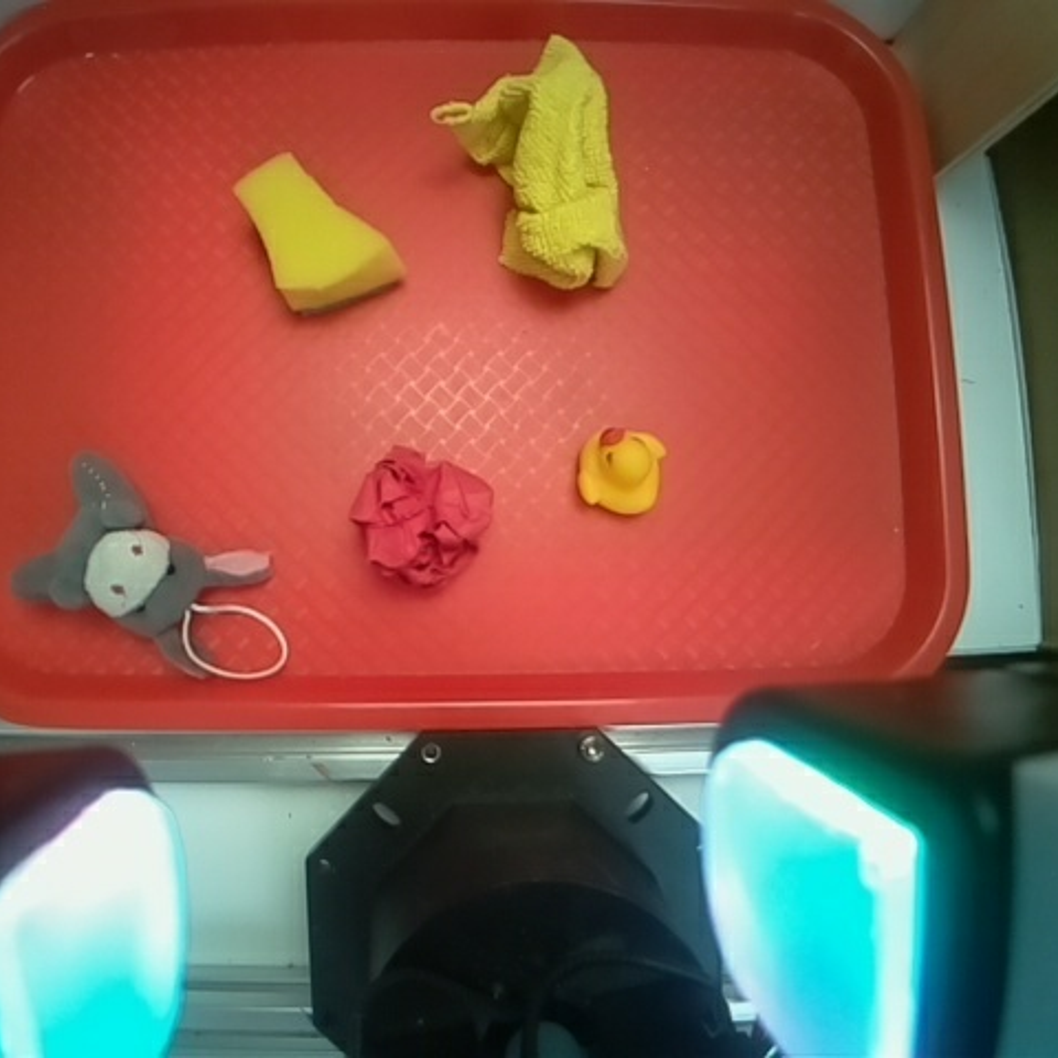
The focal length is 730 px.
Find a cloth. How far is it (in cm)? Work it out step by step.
Location: (560, 164)
Edge pixels: (506, 75), (607, 288)
Apparent size = √((607 − 506)² + (288 − 75)²) = 236 px
Physical size ≈ 8.7 cm
Depth = focal length × physical size / apparent size = 730 × 8.7 / 236 = 26.9 cm
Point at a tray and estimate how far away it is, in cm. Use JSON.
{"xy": [774, 333], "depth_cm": 29.7}
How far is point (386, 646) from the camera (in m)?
0.29
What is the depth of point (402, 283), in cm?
29.5
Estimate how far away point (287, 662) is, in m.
0.29
